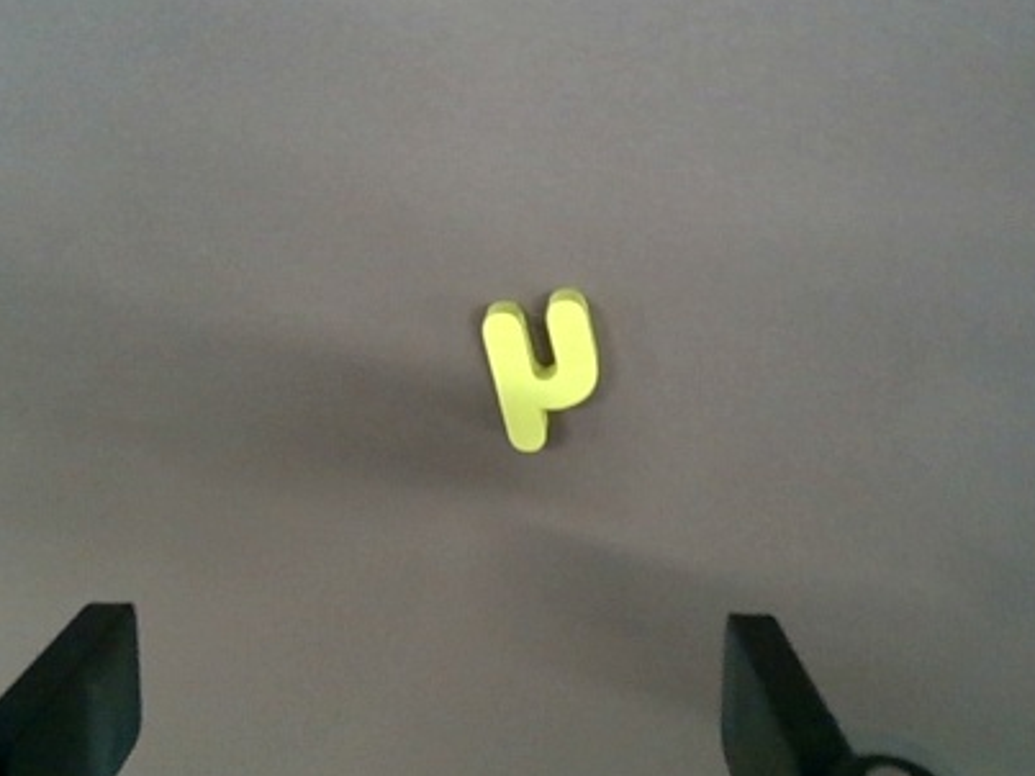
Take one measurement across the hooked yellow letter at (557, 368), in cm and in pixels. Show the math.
Real span ~ 2.3 cm
Edges: (494, 382), (597, 360)
Span in pixels = sqrt((597 - 494)**2 + (382 - 360)**2) = 105 px
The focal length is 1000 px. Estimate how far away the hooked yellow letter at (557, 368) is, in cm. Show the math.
Distance from the camera = focal length * real span / span in pixels = 1000 * 2.3 / 105 = 21.9 cm
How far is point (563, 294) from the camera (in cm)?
21.9
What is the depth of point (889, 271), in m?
0.212
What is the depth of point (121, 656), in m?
0.144
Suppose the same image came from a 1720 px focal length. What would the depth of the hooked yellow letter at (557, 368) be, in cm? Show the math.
Distance from the camera = focal length * real span / span in pixels = 1720 * 2.3 / 105 = 37.7 cm
